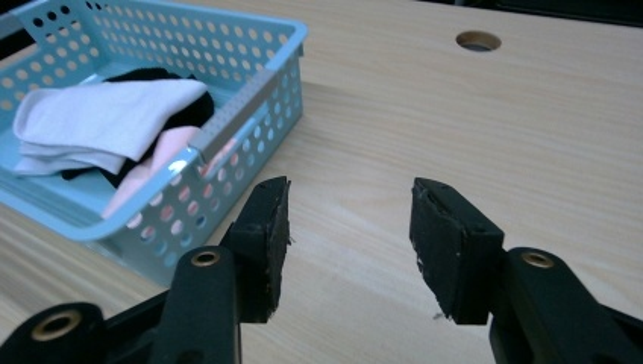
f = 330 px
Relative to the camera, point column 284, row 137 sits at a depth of 11 in.
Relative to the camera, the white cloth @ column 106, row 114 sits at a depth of 10 in.
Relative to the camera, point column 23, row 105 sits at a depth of 11 in.
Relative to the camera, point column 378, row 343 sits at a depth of 7 in.
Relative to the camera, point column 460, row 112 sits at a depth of 12 in.
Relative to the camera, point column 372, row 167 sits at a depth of 11 in.
